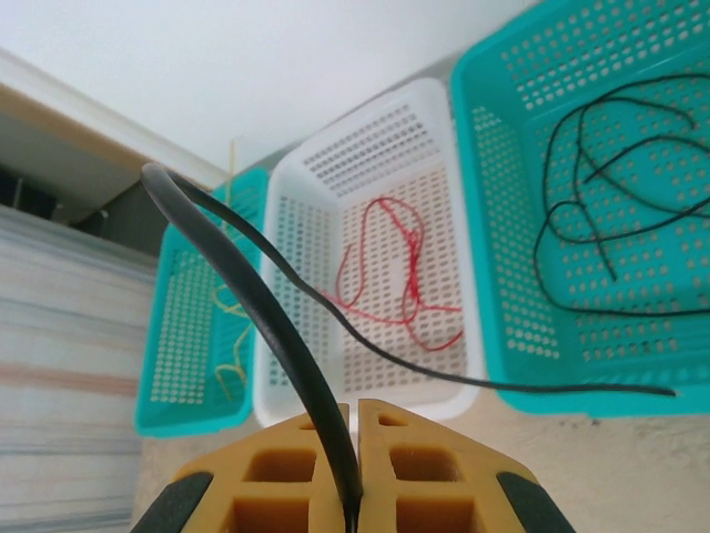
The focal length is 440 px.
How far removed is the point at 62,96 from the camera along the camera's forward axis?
604 mm

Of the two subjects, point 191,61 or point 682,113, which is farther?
point 191,61

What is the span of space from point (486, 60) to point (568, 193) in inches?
6.12

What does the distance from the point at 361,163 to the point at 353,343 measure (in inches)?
9.12

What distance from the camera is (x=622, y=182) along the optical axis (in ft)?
1.319

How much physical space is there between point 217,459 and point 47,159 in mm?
3870

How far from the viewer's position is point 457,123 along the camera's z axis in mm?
417

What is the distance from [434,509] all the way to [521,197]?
0.422 metres

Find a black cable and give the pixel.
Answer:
(295, 368)

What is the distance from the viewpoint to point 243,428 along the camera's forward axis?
62.6cm

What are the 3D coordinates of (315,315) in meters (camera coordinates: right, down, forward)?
(-0.047, 0.066, 0.555)

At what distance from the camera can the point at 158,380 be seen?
65.5cm

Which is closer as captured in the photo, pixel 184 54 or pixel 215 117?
pixel 184 54

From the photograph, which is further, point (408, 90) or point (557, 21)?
point (408, 90)

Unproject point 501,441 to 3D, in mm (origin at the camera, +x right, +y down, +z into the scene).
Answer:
(139, 165, 403)

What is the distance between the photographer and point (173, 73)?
1.846 feet

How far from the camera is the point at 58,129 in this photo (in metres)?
0.657

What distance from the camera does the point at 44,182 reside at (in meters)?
3.402
